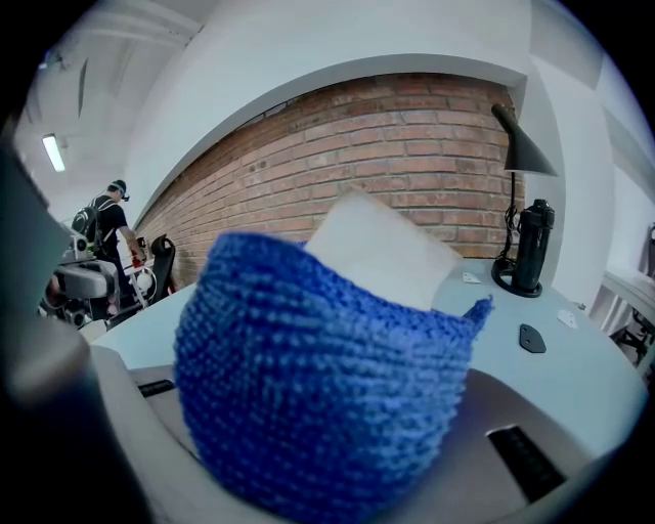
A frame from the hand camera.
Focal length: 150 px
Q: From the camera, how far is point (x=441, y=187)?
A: Approx. 0.418 m.
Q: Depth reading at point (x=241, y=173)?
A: Approx. 0.669 m.
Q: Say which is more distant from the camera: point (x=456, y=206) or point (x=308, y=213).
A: Point (x=308, y=213).
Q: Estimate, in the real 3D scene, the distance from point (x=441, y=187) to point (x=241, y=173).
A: Approx. 0.884 m.
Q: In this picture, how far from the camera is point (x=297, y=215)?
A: Approx. 0.635 m.
